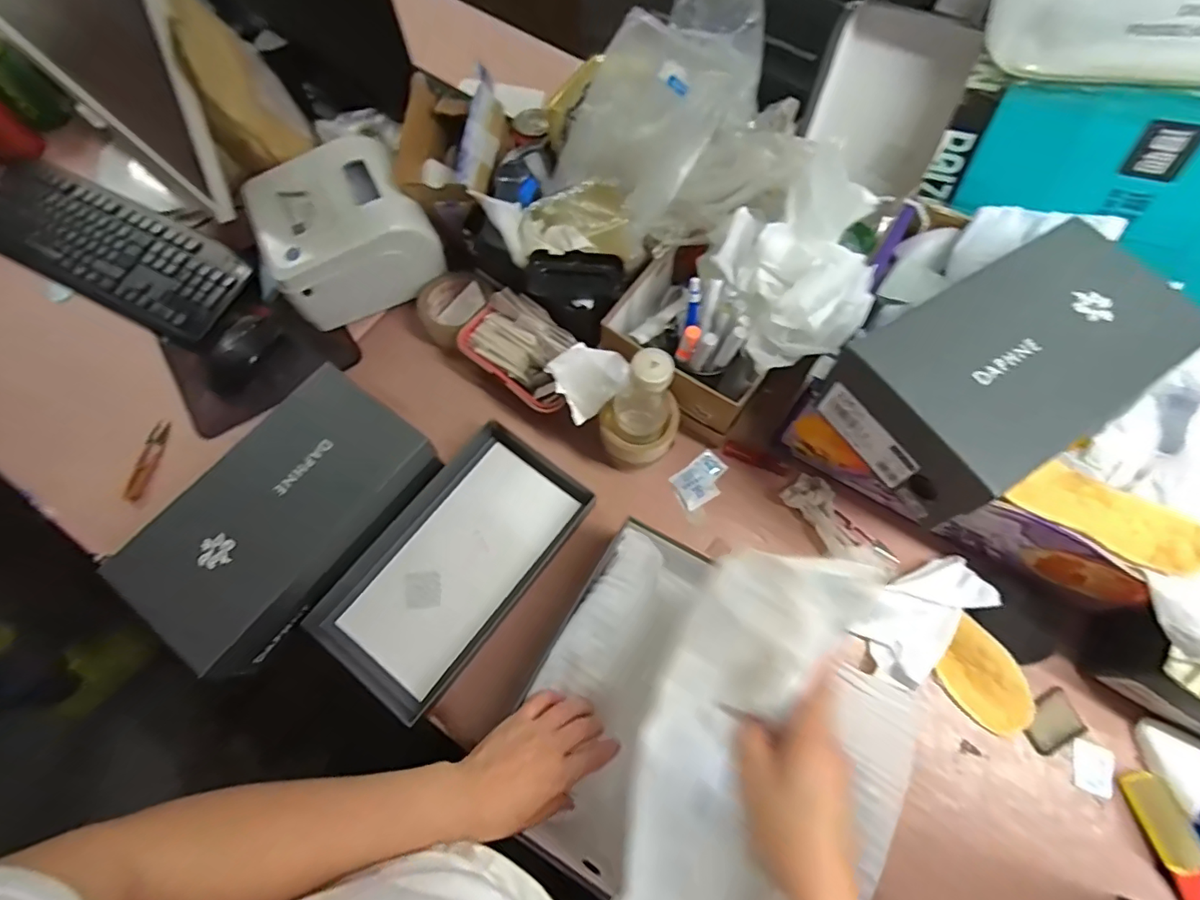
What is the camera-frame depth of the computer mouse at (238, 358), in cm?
69.9
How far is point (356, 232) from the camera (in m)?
0.650
